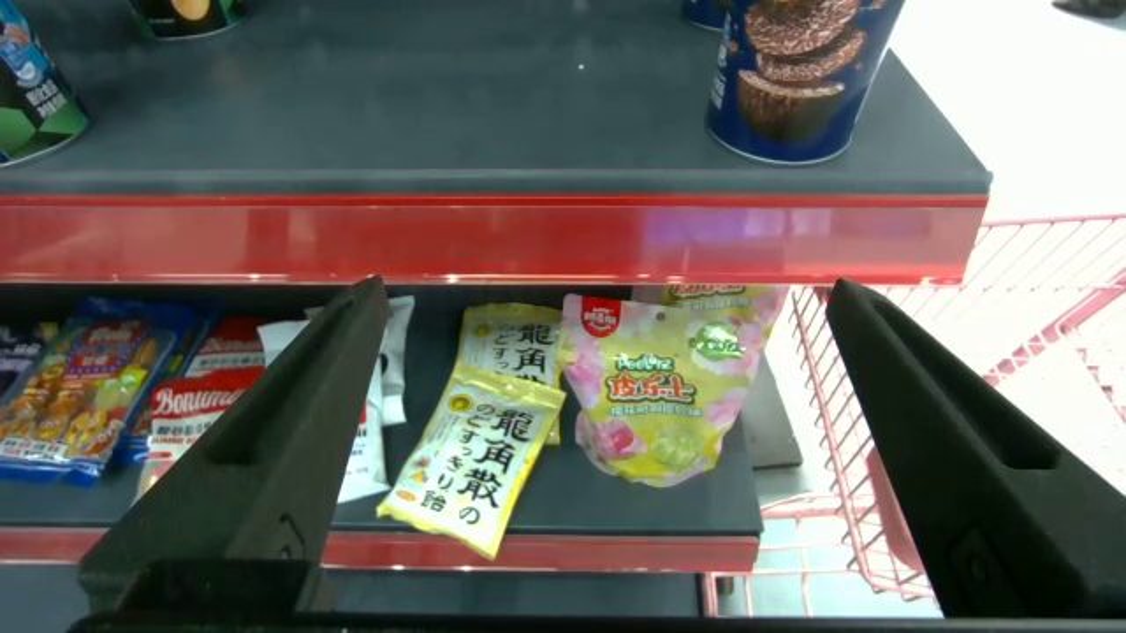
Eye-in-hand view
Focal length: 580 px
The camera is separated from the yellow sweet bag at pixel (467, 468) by 0.59 m.
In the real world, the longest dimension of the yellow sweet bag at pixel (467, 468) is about 0.18 m.
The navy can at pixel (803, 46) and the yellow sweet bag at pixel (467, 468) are 0.49 m apart.
